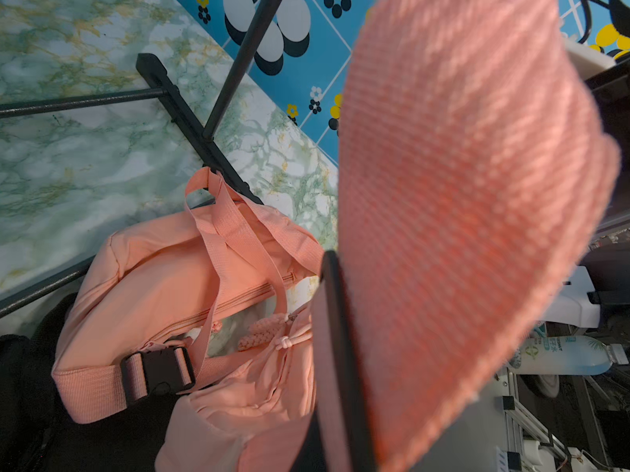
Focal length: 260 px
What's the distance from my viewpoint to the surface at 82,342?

around 26.1 cm

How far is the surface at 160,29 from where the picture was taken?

around 49.9 cm

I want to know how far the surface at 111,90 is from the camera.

around 40.8 cm

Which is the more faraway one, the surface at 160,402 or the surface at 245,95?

the surface at 245,95

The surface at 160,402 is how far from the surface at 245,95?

around 51.2 cm

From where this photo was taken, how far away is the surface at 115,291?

around 29.4 cm

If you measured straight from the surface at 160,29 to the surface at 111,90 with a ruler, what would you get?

around 18.3 cm

